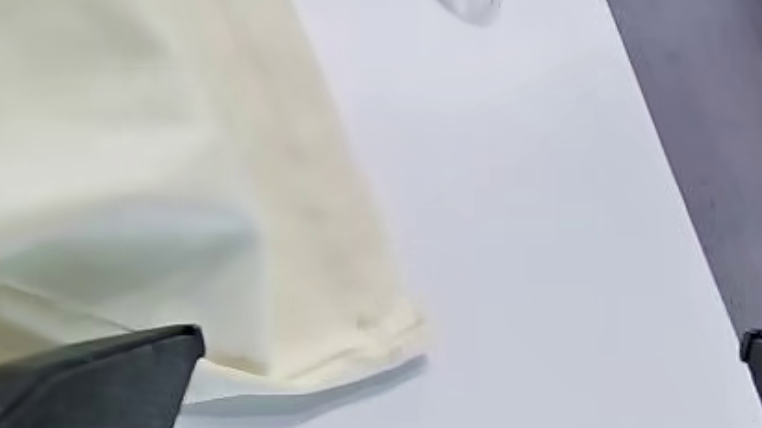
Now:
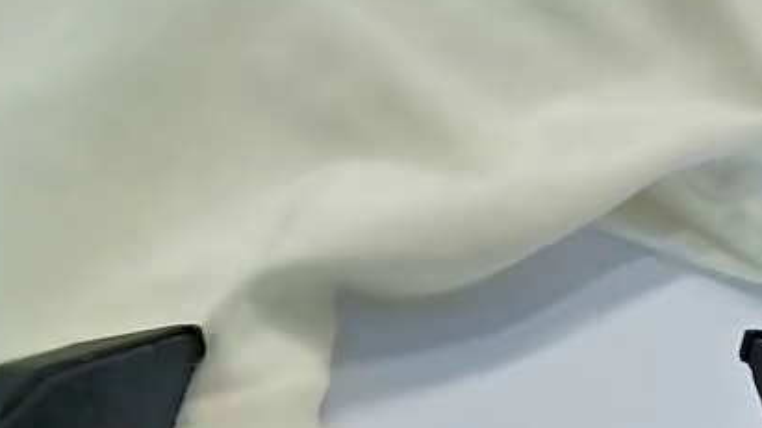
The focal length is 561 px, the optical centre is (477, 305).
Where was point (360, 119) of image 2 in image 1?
out of view
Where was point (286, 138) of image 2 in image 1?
out of view
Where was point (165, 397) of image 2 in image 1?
on the gripper
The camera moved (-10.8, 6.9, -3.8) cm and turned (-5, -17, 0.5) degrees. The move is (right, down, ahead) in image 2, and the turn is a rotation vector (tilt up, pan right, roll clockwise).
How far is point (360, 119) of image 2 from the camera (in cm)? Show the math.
Match in image 1: out of view, so can't triangulate
Depth ~ 12.3 cm
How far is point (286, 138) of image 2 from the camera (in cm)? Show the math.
Match in image 1: out of view, so can't triangulate
Depth ~ 11.9 cm
